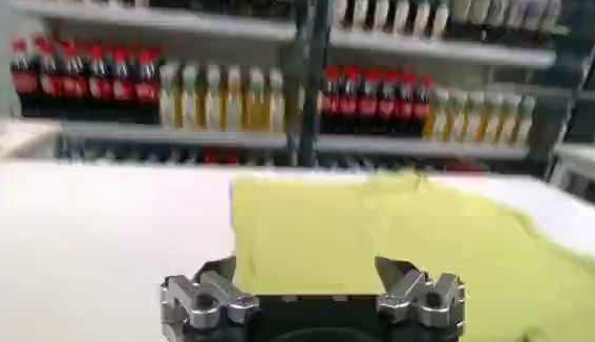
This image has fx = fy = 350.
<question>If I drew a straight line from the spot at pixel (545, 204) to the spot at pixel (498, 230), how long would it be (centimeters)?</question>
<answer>18.4 centimeters</answer>
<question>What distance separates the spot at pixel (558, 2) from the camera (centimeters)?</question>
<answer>124.4 centimeters</answer>
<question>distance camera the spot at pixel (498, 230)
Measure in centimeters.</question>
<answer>51.2 centimeters</answer>
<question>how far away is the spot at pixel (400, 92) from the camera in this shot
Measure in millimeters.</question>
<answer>1129 millimeters</answer>
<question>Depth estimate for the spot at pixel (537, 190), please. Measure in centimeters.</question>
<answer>68.2 centimeters</answer>
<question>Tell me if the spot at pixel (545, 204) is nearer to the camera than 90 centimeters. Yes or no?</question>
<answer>yes</answer>
